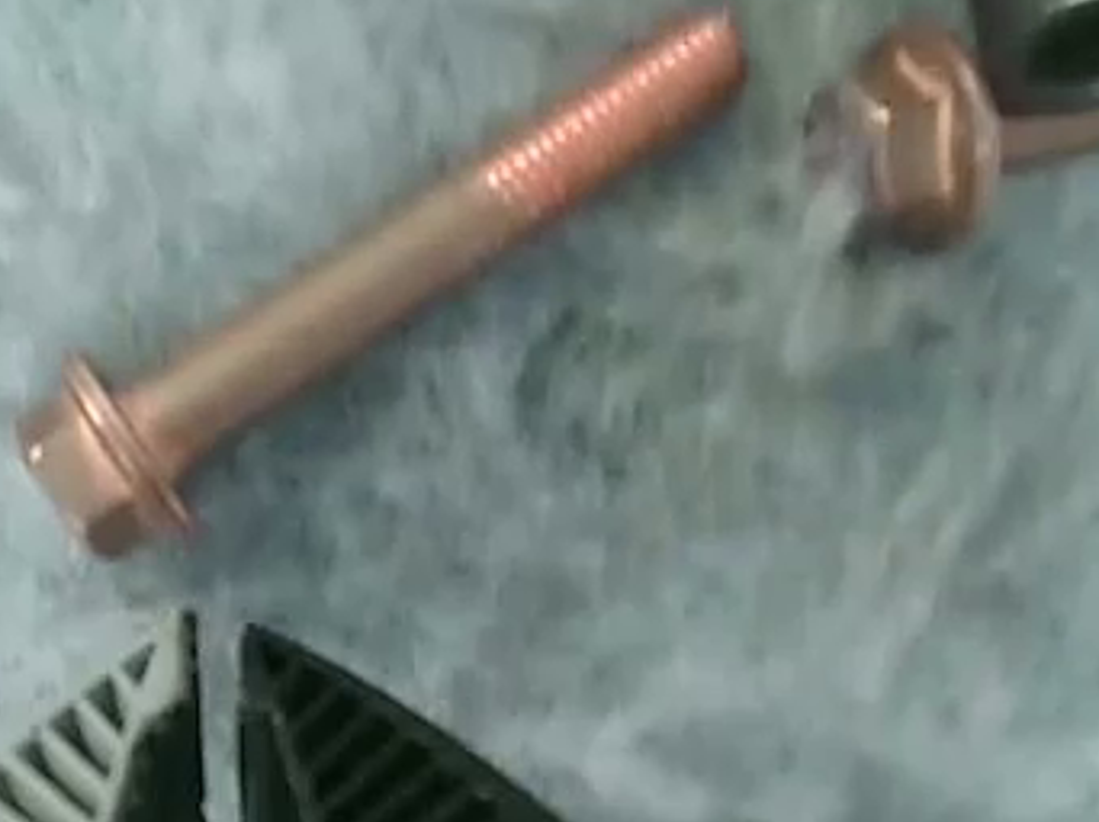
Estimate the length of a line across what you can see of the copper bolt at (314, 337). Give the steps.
Real size: about 6.9 cm
Endpoints: (43, 490), (713, 114)
Size in the image = sqrt((713 - 43)^2 + (490 - 114)^2) = 768 px
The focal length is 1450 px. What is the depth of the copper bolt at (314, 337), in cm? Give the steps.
Distance = focal length * real size / size in the image = 1450 * 6.9 / 768 = 13.0 cm
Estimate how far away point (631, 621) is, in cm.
14.4
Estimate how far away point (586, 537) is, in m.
0.14
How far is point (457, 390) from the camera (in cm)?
13.8
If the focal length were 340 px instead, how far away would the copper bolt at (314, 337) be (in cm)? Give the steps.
Distance = focal length * real size / size in the image = 340 * 6.9 / 768 = 3.1 cm
